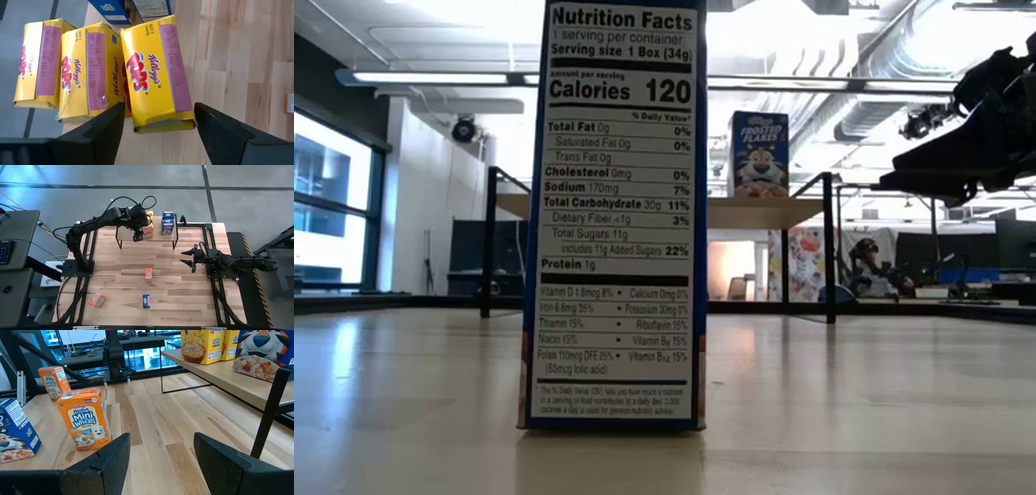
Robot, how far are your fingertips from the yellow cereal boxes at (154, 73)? 0.029 m.
